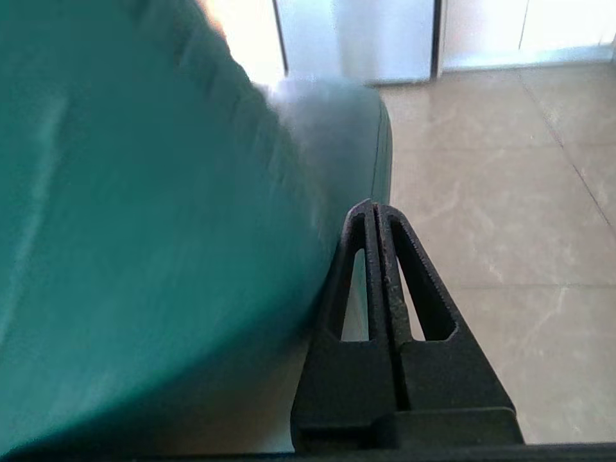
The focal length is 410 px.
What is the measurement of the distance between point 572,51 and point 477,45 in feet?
1.231

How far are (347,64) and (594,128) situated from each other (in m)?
0.934

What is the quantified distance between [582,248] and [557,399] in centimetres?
41.2

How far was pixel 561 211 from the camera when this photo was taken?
104.2cm

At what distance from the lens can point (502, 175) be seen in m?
1.184

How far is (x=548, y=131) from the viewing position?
1.290 metres

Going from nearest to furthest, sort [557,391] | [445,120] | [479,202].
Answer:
1. [557,391]
2. [479,202]
3. [445,120]

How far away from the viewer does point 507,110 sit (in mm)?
1415

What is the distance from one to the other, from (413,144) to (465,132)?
0.605ft

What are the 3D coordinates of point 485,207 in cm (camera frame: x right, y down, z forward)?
(49.1, -6.5, 110.8)

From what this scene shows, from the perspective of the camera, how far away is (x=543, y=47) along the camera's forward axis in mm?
1569

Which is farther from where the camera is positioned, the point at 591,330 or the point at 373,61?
the point at 373,61

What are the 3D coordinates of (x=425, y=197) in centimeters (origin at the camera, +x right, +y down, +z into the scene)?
(34.4, -9.8, 118.4)

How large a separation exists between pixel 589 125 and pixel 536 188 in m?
0.391

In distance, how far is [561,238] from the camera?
979mm

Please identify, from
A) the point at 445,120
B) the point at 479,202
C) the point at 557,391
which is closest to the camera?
the point at 557,391

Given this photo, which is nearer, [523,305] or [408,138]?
[523,305]

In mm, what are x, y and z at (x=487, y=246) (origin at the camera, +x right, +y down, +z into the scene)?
(451, 40, 1005)

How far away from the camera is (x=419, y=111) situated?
59.53 inches

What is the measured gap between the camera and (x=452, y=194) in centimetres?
117.1

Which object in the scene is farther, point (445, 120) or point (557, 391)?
point (445, 120)

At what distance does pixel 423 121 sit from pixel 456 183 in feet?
1.216

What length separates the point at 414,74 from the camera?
5.442ft
